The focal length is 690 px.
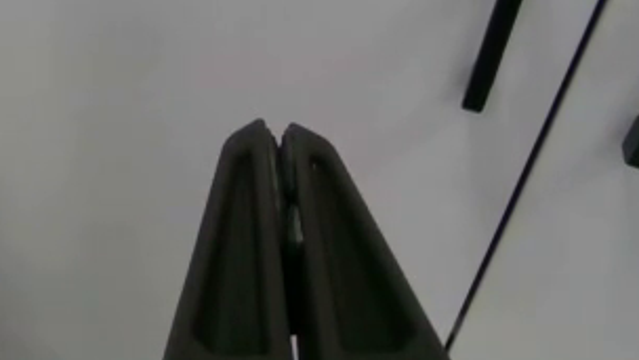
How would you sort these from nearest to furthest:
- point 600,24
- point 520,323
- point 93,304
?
point 600,24
point 520,323
point 93,304

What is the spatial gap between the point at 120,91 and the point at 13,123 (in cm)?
10.9

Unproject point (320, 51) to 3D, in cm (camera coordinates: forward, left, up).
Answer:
(40.5, 0.1, 7.5)

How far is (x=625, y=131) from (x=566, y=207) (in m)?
0.057

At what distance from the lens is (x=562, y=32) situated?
1.201ft

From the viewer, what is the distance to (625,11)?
1.161ft

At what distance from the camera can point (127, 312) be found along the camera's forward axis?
58.4cm

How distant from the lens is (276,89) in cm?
42.6

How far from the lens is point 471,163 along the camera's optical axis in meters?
0.422

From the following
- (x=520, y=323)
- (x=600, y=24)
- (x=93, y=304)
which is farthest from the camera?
(x=93, y=304)

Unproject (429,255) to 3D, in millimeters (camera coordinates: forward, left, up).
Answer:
(466, -70, -50)

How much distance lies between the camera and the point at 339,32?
39.6 cm

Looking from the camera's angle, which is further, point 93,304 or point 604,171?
point 93,304

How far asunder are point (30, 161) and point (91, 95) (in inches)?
3.81

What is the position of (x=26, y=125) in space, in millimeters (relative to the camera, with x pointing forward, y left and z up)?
(498, 225, 41)

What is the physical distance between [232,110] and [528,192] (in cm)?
18.8

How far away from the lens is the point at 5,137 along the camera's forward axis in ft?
1.677

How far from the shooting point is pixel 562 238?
1.423 feet

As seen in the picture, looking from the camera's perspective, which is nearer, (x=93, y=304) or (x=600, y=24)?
(x=600, y=24)

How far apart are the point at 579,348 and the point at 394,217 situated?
15.0cm

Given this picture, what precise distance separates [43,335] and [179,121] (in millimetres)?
317

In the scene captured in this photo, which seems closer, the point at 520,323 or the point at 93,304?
the point at 520,323

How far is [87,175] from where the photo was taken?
20.03 inches
